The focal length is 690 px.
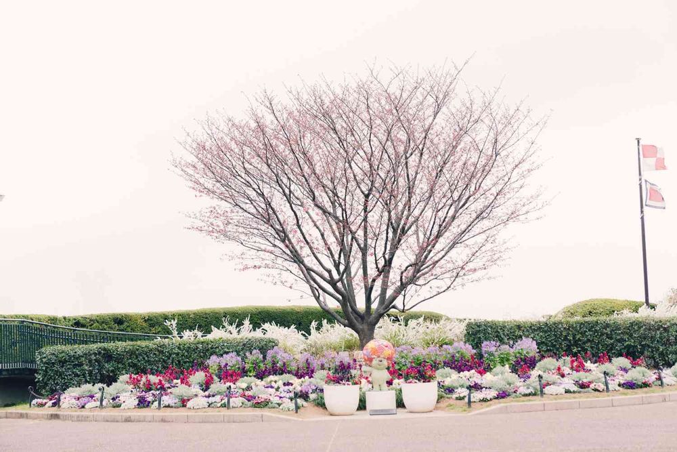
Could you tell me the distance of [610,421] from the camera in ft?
32.5

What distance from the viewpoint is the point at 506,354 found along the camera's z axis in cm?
1448

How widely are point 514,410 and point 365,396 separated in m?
2.66

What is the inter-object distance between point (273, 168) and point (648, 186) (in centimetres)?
1339

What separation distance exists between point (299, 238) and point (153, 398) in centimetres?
560

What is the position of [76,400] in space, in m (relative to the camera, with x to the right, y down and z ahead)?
(-5.16, 3.43, 13.59)

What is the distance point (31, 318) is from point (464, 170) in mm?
12115

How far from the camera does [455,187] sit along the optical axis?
16.7m

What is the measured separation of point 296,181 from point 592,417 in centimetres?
904

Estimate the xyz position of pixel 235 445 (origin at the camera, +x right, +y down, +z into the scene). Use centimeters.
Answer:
(-131, 281, 884)

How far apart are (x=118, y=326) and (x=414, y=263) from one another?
9.36m

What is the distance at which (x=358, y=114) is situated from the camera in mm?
16688

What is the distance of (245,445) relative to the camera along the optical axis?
28.8 feet

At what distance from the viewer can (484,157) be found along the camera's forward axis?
17.2 m

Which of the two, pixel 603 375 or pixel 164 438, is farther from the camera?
pixel 603 375

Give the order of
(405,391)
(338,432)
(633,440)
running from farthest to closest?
(405,391) > (338,432) > (633,440)

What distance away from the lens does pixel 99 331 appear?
18.6m

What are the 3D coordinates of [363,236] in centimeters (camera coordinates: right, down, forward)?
(60, 25, 1673)

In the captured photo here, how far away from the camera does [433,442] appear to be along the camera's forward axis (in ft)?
28.0

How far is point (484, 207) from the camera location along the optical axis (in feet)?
56.2

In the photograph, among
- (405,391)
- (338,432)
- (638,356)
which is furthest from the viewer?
(638,356)

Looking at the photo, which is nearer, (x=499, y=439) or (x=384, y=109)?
(x=499, y=439)

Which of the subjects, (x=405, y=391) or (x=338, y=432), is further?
(x=405, y=391)
